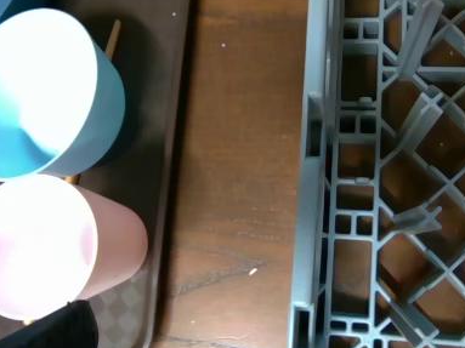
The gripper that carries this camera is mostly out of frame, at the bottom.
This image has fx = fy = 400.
Operator: Relative to my gripper, is the pinkish-white cup on the left or the right?
Robot: left
Operator: Tell me how much farther the gripper must advance to line up with the pinkish-white cup. [millimeters] Number only.
Robot: 148
